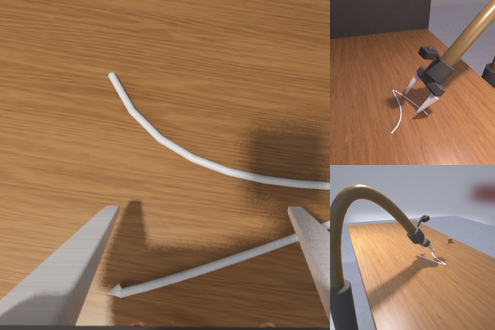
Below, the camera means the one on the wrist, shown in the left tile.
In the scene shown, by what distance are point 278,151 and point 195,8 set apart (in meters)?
0.128

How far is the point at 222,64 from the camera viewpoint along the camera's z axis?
252 mm

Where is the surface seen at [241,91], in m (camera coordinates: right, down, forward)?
(0.054, -0.052, 0.244)

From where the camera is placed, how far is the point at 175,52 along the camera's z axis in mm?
256

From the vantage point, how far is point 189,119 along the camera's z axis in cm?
23.9

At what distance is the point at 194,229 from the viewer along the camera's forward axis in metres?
0.215

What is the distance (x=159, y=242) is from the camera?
0.214 metres

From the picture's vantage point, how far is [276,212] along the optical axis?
0.708 ft

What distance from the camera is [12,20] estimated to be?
26.9 centimetres

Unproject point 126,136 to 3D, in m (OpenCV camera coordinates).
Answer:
(-0.025, -0.019, 0.237)

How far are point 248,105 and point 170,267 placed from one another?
0.120 m

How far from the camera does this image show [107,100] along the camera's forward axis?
0.246 meters

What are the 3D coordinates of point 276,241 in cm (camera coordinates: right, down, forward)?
(6.7, 4.6, 20.7)

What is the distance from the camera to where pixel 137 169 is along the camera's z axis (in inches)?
9.01
